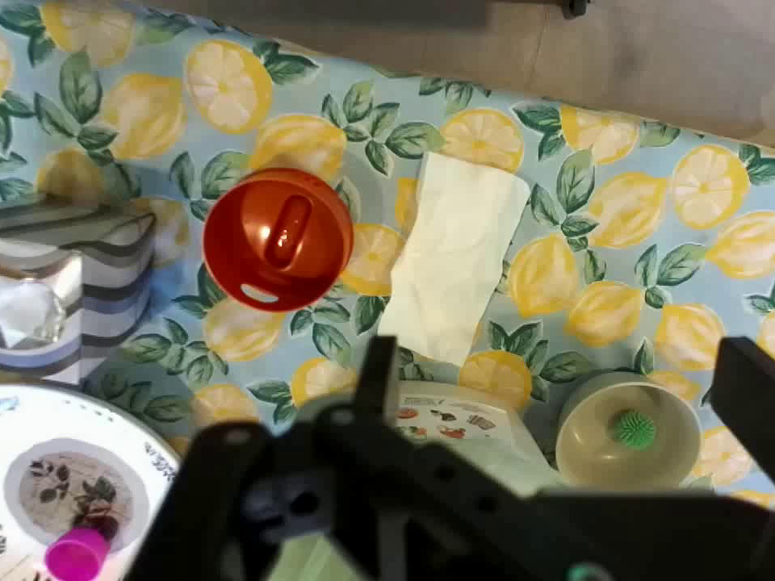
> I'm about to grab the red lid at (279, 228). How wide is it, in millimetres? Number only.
130
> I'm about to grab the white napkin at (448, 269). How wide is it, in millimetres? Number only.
97
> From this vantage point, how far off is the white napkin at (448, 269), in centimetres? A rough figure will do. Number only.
56
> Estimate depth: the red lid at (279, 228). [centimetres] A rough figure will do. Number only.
55
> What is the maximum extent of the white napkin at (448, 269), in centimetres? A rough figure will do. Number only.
20
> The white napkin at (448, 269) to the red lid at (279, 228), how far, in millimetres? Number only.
163
